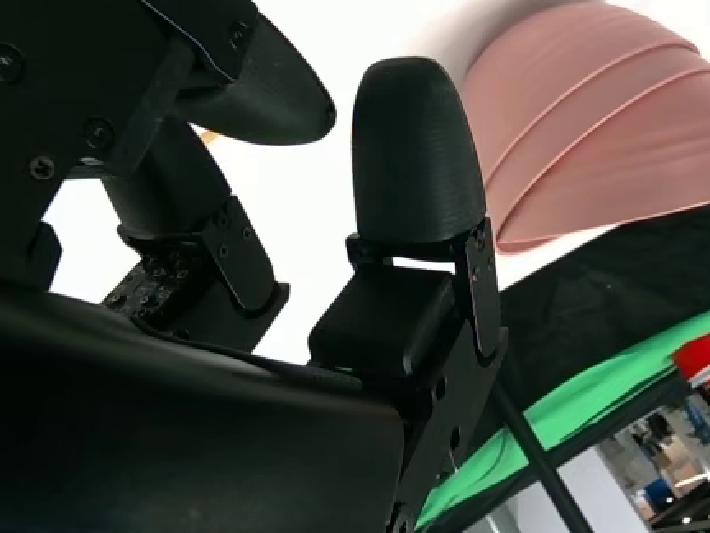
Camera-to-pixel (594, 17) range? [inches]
10.4
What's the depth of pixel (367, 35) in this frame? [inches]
9.8
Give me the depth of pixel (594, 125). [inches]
9.7
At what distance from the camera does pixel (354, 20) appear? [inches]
9.4
